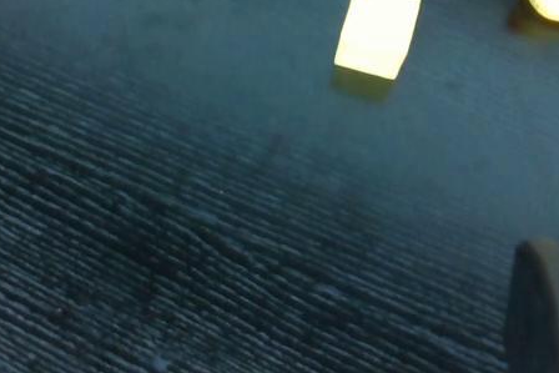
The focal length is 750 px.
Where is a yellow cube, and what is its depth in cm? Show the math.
Pixel: (377, 30)
Opposite edges: (345, 21), (411, 39)
Apparent size = sqrt((411 - 345)^2 + (39 - 21)^2) = 68 px
Physical size: about 3.5 cm
Distance from the camera = focal length * physical size / apparent size = 750 * 3.5 / 68 = 38.6 cm
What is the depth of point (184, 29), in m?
0.42
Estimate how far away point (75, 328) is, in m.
0.37
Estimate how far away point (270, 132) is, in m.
0.41
